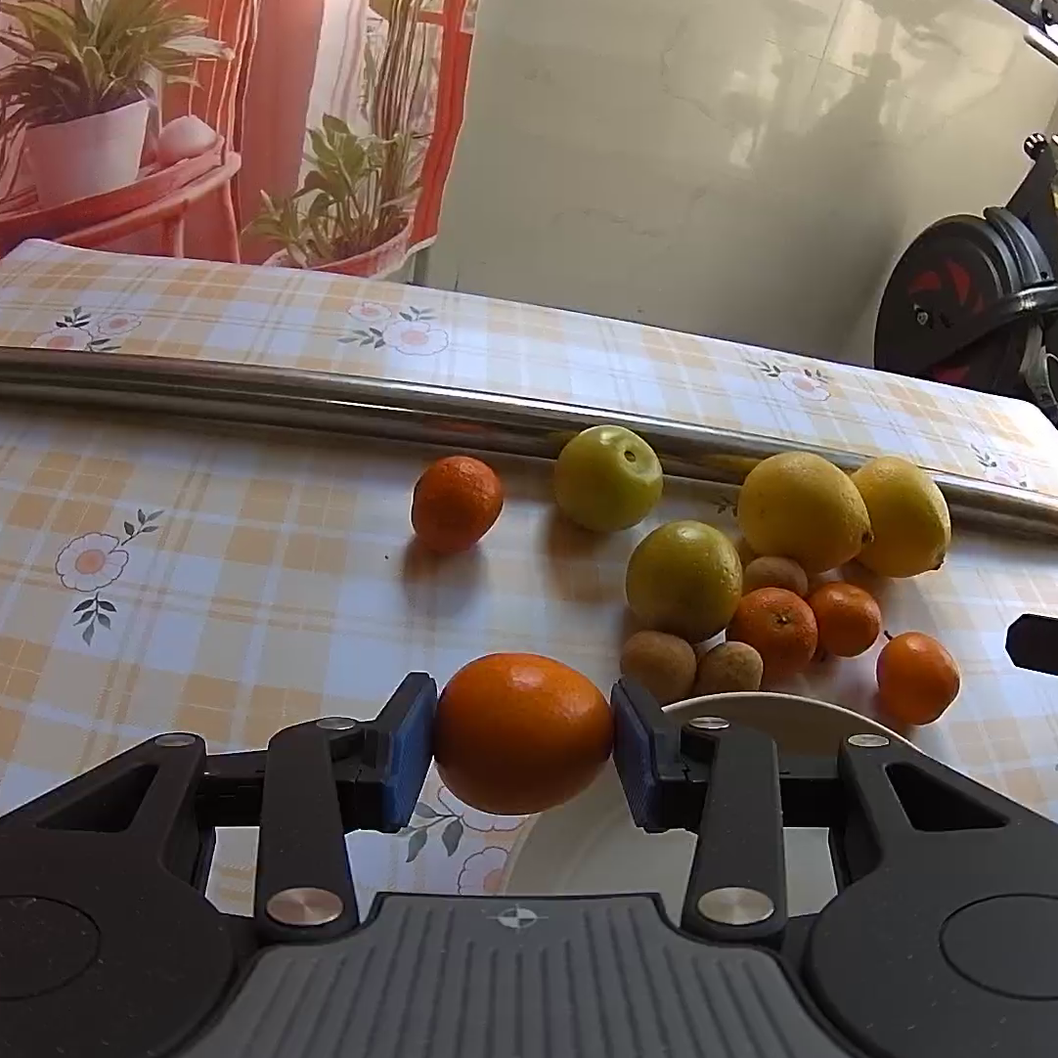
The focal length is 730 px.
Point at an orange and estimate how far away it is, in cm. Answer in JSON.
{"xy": [524, 733], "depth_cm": 12.6}
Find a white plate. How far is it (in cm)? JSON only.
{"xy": [579, 848], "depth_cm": 20.8}
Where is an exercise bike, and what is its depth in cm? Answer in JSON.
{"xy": [981, 296], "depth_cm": 107.8}
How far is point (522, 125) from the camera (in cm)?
121.9
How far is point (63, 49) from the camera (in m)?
0.441
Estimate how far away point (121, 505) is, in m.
0.282
